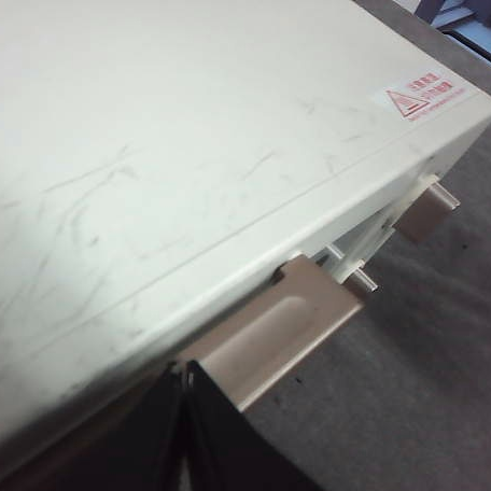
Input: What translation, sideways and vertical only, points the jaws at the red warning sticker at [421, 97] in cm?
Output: 10.2 right, 6.2 up
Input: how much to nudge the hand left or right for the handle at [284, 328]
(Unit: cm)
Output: 2.9 right
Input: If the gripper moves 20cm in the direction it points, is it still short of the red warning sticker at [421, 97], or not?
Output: No.
